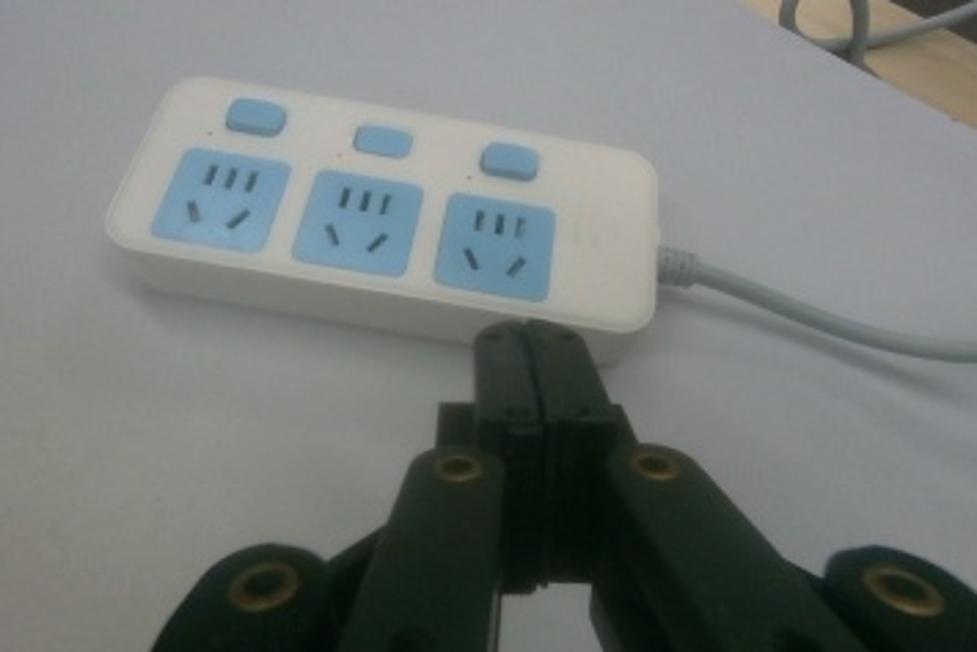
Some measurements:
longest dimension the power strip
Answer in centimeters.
16.6 cm
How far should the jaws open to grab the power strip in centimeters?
7.5 cm
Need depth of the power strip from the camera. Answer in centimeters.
18.3 cm
